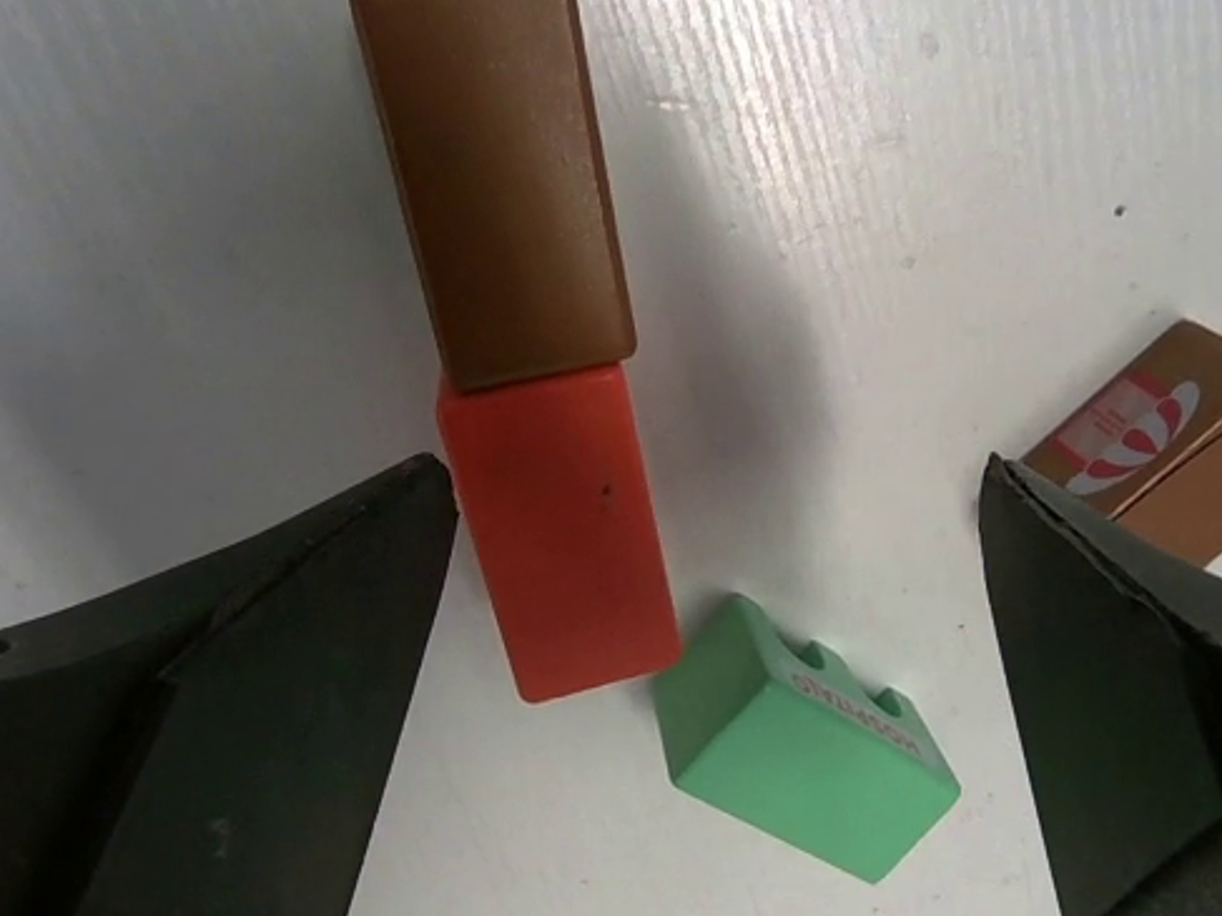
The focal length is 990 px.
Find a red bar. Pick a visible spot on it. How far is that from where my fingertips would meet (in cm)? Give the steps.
Where the fingertips would meet: at (714, 480), depth ≈ 14.9 cm
Red bar: at (558, 525), depth ≈ 16.2 cm
Ahead = object depth - fingertip depth = 16.2 - 14.9 = 1.3 cm
Right of the fingertips ≈ -2.6 cm
Down from the fingertips ≈ 0.9 cm
Straight-line distance = sqrt(ahead^2 + right^2 + down^2) = sqrt(1.3^2 + (-2.6)^2 + 0.9^2) = 3.0 cm
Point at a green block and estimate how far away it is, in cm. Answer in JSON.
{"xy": [799, 734], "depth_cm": 19.1}
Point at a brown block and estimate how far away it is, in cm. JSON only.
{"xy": [1178, 440], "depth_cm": 19.1}
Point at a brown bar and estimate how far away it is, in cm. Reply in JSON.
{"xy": [498, 166], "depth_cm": 14.0}
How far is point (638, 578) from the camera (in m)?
0.170
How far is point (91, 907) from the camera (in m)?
0.071
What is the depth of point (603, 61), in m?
0.167
